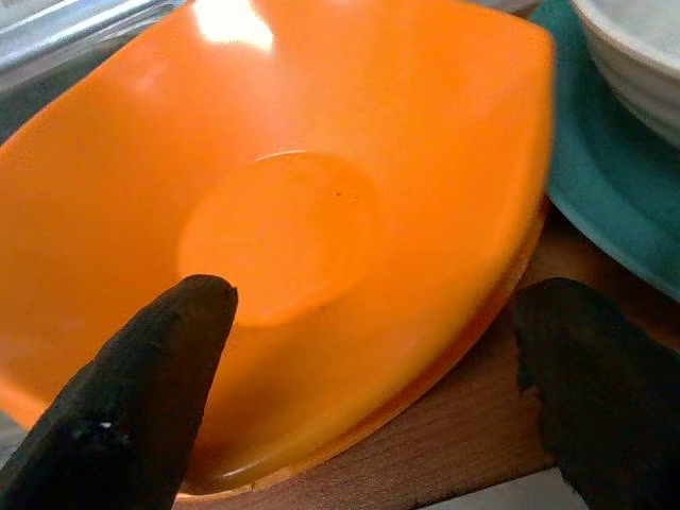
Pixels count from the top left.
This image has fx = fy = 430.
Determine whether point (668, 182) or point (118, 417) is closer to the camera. point (118, 417)
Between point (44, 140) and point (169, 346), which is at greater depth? point (44, 140)
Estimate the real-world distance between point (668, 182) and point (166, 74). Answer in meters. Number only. 0.208
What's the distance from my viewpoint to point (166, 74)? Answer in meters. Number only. 0.201
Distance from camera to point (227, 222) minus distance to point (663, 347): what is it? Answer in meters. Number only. 0.129
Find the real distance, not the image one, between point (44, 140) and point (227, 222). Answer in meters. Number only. 0.082
